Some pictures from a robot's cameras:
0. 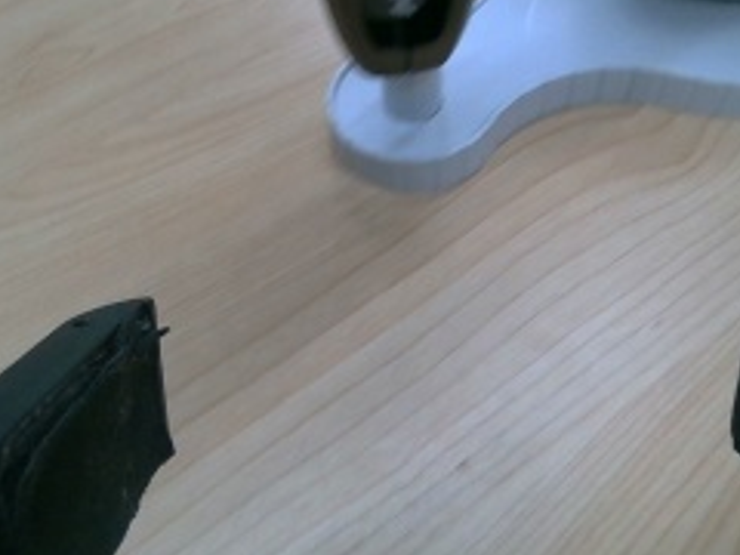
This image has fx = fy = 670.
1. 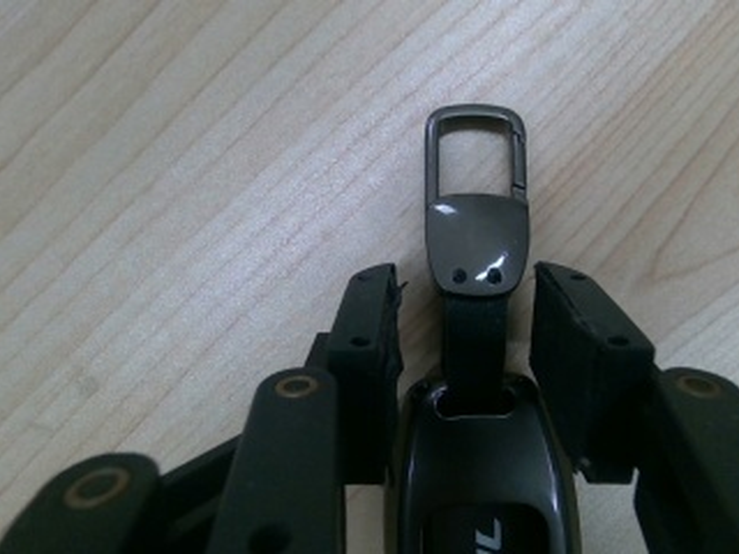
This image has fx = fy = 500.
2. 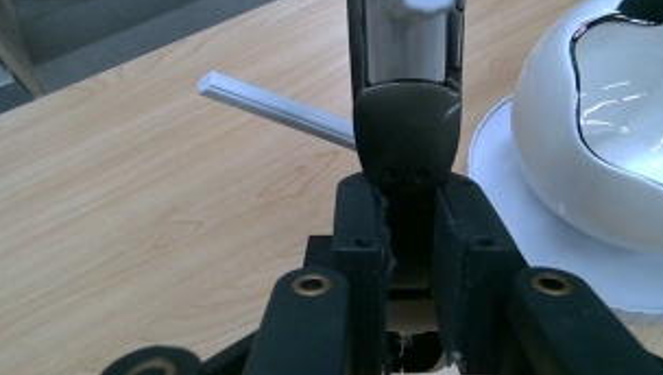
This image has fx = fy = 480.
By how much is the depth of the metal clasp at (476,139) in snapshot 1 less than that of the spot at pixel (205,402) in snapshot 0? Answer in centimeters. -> 8.3 cm
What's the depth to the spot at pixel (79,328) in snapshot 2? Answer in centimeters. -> approx. 26.8 cm
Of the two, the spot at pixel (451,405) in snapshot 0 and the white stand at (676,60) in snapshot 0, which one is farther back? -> the white stand at (676,60) in snapshot 0
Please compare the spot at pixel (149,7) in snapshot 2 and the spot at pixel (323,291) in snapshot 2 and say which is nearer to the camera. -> the spot at pixel (323,291) in snapshot 2
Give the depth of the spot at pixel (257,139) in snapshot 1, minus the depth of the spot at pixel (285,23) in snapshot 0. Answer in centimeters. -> -15.6 cm
